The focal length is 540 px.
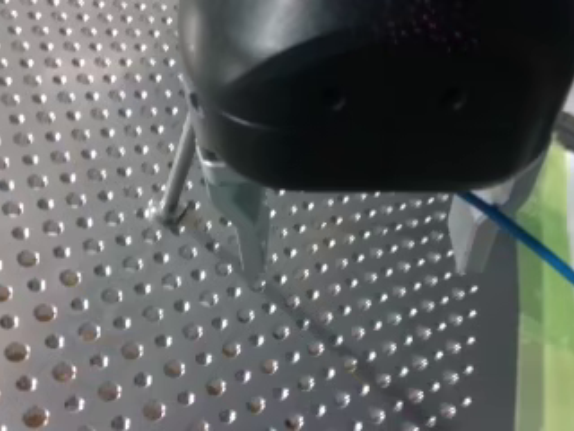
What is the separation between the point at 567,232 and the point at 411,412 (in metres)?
0.233

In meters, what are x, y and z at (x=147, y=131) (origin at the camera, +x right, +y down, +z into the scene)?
(-0.081, -0.048, 0.326)

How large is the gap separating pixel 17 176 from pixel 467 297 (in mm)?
264

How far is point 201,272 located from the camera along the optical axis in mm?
282

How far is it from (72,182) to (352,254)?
6.26 inches

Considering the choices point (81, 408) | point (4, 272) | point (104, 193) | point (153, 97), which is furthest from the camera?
point (153, 97)

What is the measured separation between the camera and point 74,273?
0.259 m

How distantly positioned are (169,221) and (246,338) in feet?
0.246

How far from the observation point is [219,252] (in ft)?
0.962

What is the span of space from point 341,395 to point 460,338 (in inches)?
3.62

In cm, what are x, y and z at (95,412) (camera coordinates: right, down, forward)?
(-7.8, 8.0, 22.6)

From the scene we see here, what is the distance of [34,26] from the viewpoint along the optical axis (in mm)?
345

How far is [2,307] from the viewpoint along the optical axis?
238mm

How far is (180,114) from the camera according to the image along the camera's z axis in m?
0.344

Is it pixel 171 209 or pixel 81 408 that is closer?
pixel 81 408

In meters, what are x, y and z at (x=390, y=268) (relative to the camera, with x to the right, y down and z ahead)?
(0.063, 0.032, 0.327)

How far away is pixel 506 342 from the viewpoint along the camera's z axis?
0.329m

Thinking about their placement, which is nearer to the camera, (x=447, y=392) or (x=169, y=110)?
(x=447, y=392)

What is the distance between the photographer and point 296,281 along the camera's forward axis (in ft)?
0.982

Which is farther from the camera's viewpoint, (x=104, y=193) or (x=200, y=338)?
(x=104, y=193)

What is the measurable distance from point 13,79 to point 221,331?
0.182 metres

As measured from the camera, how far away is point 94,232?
274mm

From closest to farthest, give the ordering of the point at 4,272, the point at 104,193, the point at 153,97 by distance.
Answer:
the point at 4,272 < the point at 104,193 < the point at 153,97
